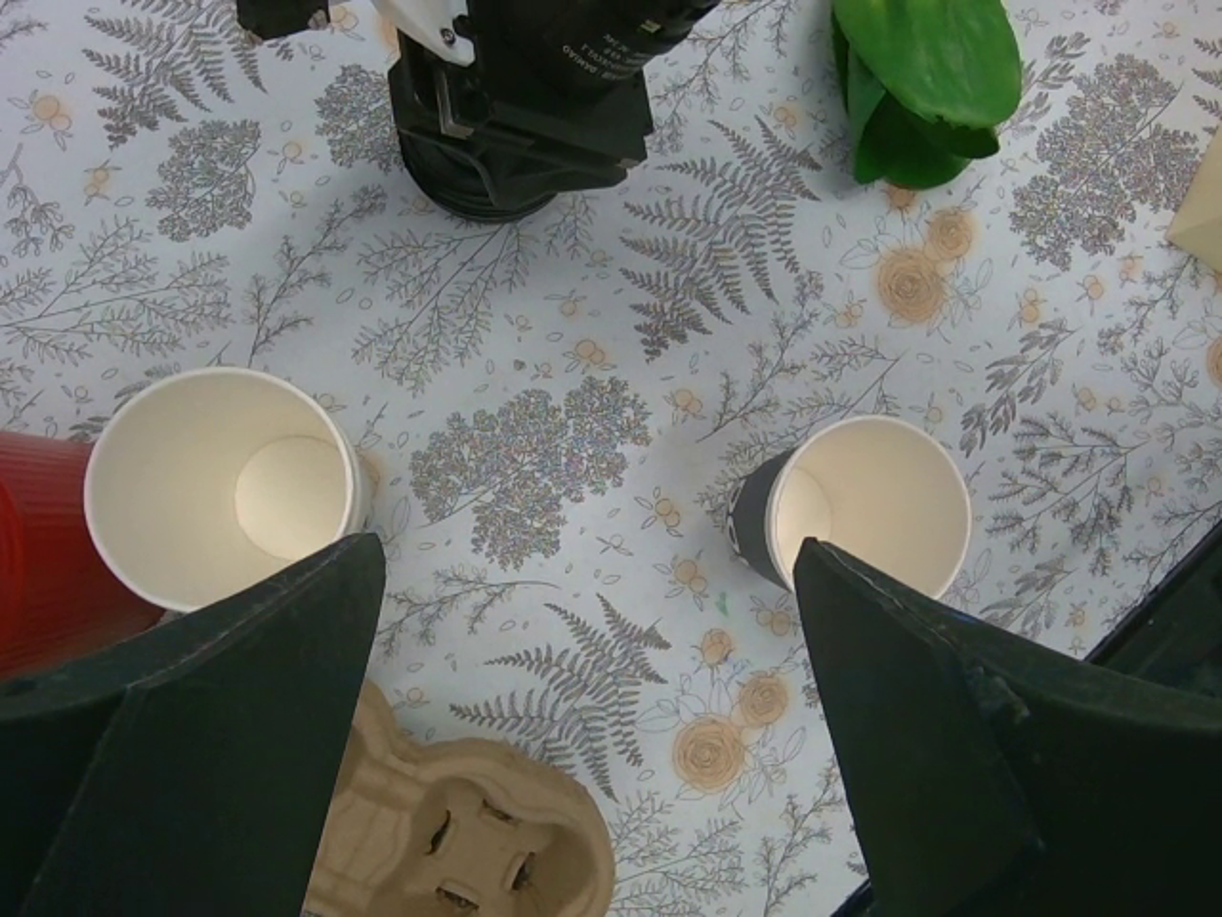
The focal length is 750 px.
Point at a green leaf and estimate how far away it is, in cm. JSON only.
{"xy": [944, 56], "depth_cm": 37.3}
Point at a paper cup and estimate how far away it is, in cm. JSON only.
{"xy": [222, 476], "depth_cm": 34.0}
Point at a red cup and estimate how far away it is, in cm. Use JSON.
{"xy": [65, 610], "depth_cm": 27.0}
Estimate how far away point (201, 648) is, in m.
0.087
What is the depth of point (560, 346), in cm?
40.7
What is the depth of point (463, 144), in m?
0.269
